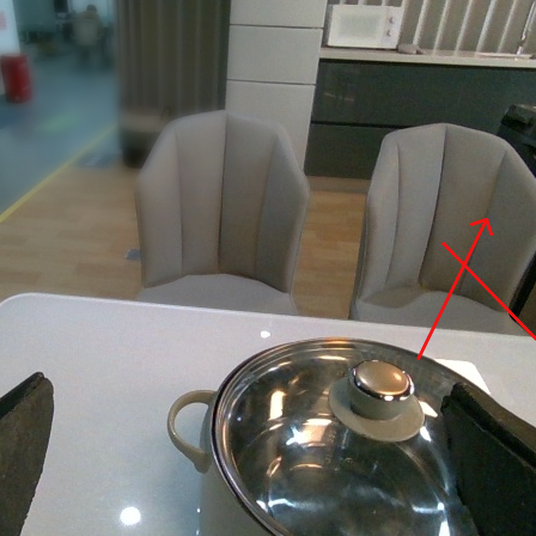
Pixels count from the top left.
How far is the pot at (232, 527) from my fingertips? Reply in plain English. My estimate: 28.0cm.
